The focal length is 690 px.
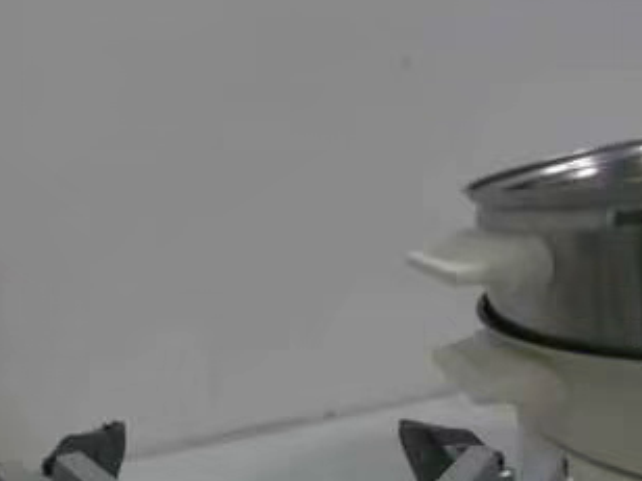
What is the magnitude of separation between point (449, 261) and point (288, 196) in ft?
1.131

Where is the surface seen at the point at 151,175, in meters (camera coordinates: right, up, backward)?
(-0.164, 0.062, -0.646)

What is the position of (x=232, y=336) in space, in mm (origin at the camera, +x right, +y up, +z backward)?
(-89, -95, -672)

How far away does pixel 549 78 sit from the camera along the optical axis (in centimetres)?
68.7

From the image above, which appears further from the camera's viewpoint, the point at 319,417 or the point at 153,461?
the point at 319,417

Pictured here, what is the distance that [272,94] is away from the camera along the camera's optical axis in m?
0.654

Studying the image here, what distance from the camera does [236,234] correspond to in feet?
2.175

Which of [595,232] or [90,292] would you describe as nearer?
[595,232]

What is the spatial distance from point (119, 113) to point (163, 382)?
0.266 m

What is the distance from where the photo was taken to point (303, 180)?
66.6 centimetres

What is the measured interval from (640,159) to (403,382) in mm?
309

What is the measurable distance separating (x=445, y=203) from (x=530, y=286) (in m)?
0.366

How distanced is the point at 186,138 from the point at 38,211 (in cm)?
16.0

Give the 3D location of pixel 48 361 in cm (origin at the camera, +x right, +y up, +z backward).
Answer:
(-27.2, -12.0, -65.0)

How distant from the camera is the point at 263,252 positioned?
668 mm

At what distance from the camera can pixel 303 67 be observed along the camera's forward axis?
655mm

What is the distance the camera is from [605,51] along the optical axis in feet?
2.269

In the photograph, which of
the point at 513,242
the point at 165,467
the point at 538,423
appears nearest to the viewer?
the point at 513,242

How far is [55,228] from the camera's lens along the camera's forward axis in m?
0.639

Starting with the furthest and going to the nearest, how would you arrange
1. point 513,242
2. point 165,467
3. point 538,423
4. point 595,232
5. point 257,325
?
point 257,325
point 165,467
point 538,423
point 513,242
point 595,232

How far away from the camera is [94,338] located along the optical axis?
2.146ft

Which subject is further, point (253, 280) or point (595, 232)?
point (253, 280)

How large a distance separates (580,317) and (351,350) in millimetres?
395
